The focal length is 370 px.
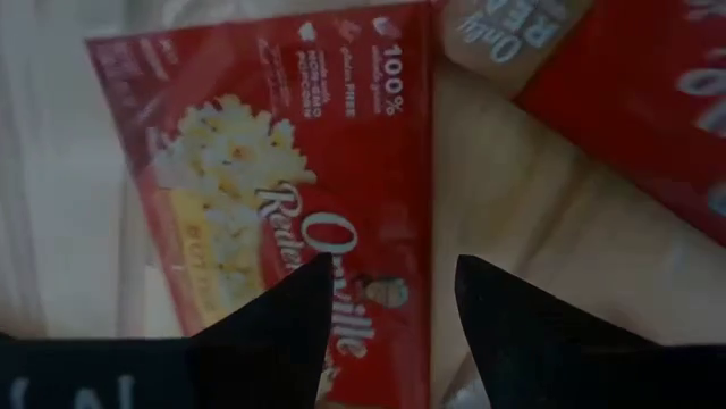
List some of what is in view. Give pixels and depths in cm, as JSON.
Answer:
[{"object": "bag", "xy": [289, 205], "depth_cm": 11.5}]

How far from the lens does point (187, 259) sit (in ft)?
0.45

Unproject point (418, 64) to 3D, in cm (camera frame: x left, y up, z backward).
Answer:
(-1.3, 3.7, -9.3)

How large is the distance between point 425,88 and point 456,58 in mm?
10

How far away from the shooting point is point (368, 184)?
10.7cm

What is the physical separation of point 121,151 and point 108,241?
0.04 m

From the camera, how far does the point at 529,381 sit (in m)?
0.07

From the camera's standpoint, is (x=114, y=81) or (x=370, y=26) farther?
(x=114, y=81)

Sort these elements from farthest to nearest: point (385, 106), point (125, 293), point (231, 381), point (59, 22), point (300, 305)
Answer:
point (125, 293) → point (59, 22) → point (385, 106) → point (300, 305) → point (231, 381)

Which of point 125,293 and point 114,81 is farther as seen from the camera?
point 125,293

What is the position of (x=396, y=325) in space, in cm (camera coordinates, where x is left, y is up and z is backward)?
(-1.0, -3.9, -12.3)

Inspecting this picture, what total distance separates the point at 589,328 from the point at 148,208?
0.461 feet

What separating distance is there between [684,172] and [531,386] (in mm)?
61

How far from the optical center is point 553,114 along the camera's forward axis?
89mm

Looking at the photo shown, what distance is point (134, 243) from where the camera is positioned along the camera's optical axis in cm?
15.0

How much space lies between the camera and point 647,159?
0.278ft

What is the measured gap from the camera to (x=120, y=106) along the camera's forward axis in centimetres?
12.0

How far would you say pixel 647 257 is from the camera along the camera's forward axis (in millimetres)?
101
